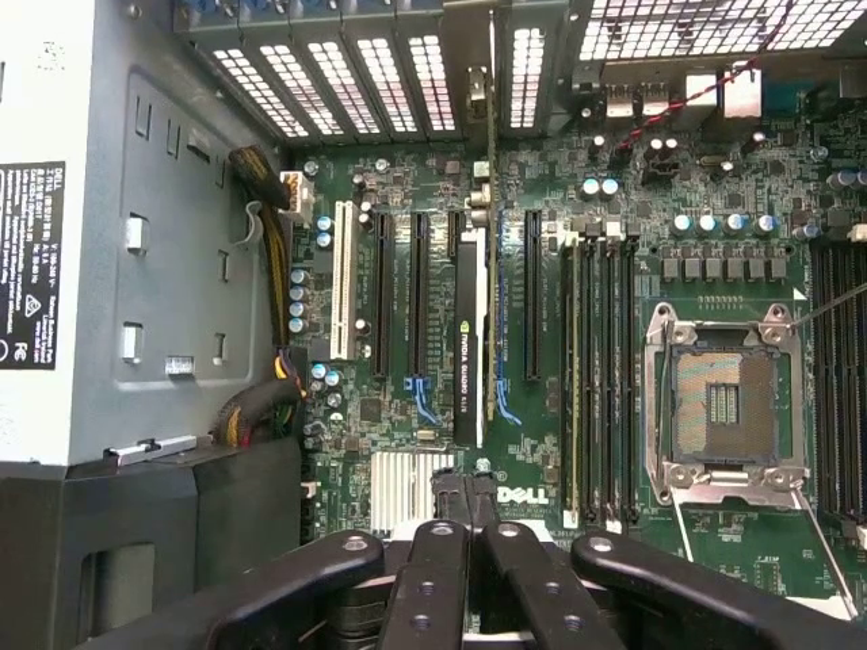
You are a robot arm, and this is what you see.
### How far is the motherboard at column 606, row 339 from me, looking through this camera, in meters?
0.275 meters.

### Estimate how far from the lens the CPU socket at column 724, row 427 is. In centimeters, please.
26.5 centimeters.

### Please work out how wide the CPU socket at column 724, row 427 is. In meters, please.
0.072 meters.

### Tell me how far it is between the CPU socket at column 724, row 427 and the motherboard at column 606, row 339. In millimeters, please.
72 millimeters.

